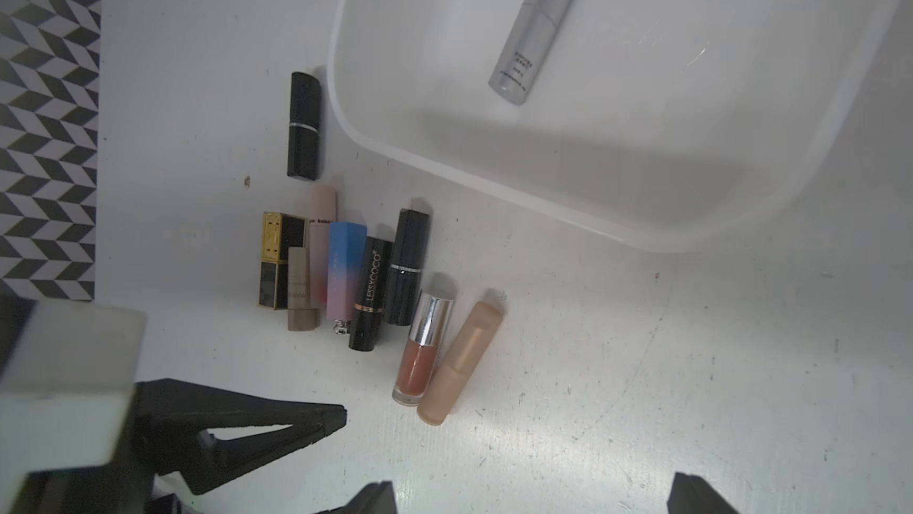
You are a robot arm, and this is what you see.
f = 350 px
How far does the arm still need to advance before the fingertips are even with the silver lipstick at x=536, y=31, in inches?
approximately 7.2 inches
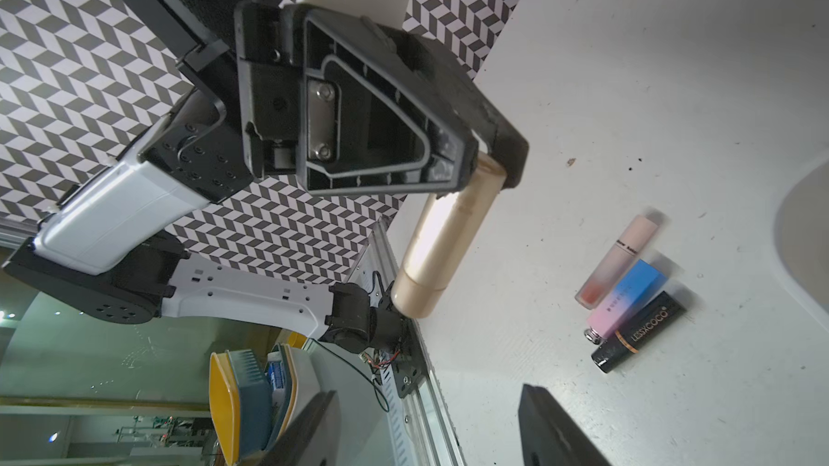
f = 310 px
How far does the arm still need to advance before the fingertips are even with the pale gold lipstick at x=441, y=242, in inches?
approximately 1.4 inches
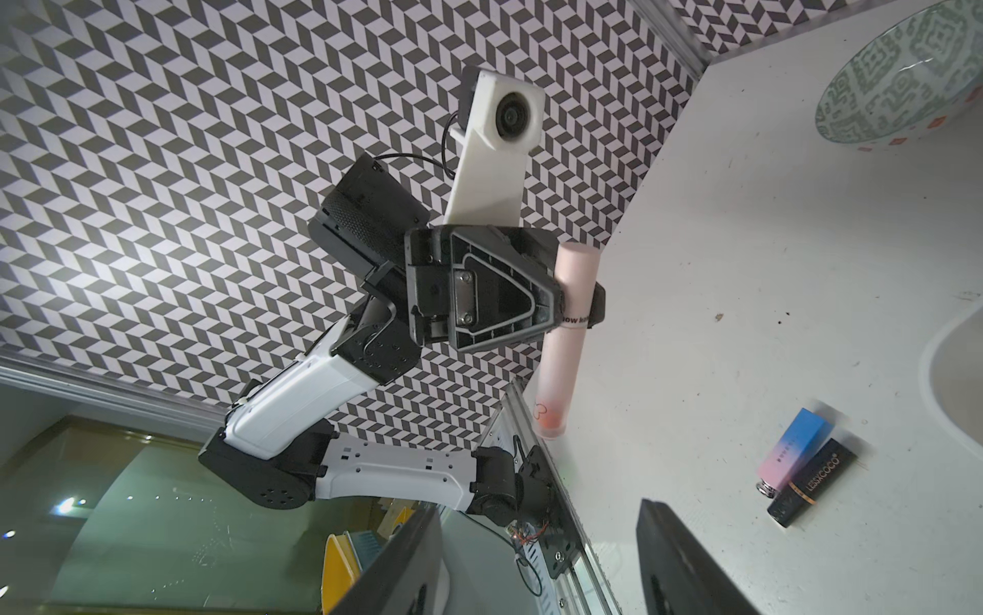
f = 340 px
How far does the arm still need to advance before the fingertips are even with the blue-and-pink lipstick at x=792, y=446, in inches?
approximately 6.1 inches
